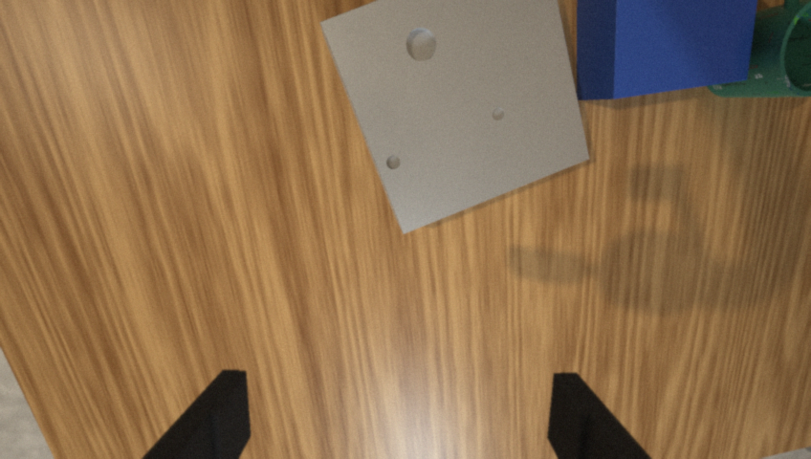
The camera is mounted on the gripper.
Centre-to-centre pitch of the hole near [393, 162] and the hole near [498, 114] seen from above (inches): 3.9
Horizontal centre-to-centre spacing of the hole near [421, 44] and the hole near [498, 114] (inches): 3.4
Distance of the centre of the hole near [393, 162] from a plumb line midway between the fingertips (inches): 2.1
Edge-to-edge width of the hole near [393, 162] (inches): 0.5
